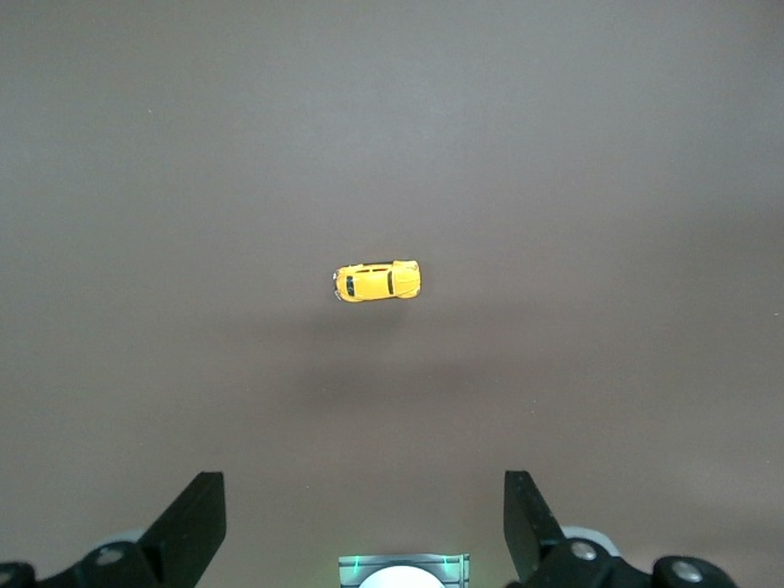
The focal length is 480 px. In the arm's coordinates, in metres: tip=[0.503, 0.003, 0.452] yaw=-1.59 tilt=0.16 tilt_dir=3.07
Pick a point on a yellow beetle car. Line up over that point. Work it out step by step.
Yellow beetle car: pixel (380, 281)
Spot straight below the gripper: (390, 261)
Error right in the image ≈ -0.012 m
Error up in the image ≈ -0.018 m
Image right, in the arm's axes = (cos(yaw), sin(yaw)) = (cos(-1.59), sin(-1.59)) = (-0.019, -1.000)
Image up, in the arm's axes = (-sin(yaw), cos(yaw)) = (1.000, -0.019)
Move = error right × image right + error up × image up = -0.012 × (-0.019, -1.000) + (-0.018) × (1.000, -0.019) = (-0.018, 0.012) m
Target = tip + move = (0.503, 0.003) + (-0.018, 0.012) = (0.485, 0.015) m
Length of the move = √((-0.018)² + 0.012²) = 0.022 m
Lined up before moving (within 0.02 m)? 0.022 ≥ 0.02, so no
